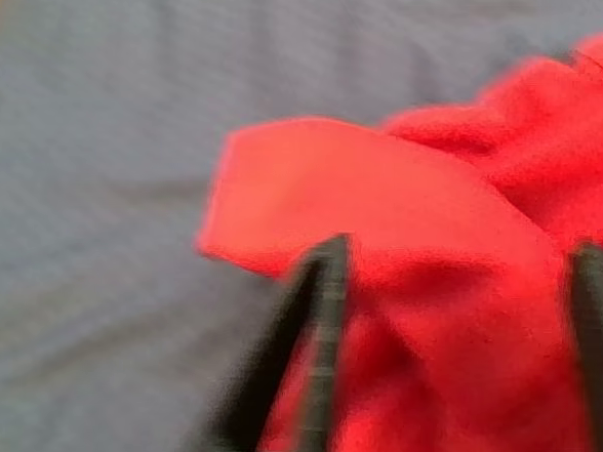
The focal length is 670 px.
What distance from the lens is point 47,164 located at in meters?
0.313

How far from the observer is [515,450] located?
14.9 centimetres

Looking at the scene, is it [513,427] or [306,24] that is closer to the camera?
[513,427]

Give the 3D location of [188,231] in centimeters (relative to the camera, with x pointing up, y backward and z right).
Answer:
(-0.2, -25.3, -4.0)

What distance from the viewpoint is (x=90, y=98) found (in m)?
0.335

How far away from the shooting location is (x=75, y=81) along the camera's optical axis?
353 millimetres

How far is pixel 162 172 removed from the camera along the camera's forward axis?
27.7cm

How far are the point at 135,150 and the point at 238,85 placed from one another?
5.0 cm

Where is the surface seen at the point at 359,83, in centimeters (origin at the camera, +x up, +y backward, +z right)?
(5.4, -26.0, 2.3)

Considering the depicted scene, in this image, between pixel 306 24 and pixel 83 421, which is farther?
pixel 306 24

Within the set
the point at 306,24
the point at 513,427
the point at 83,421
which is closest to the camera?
the point at 513,427

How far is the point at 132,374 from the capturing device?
0.730 feet

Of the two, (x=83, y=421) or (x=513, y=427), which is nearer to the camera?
(x=513, y=427)

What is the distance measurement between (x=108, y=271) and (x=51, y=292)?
24mm

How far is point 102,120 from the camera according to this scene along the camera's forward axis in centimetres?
31.9

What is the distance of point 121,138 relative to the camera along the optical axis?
30.3 cm

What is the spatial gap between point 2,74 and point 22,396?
224 mm

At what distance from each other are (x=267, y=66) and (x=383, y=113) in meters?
0.071

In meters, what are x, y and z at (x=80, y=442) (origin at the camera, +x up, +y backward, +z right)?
(-0.068, -0.215, -0.068)

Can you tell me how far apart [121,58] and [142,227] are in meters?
0.120

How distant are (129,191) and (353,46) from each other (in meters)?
0.106

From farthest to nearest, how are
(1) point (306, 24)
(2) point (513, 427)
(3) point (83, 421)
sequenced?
(1) point (306, 24), (3) point (83, 421), (2) point (513, 427)

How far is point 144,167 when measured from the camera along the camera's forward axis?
0.932 feet
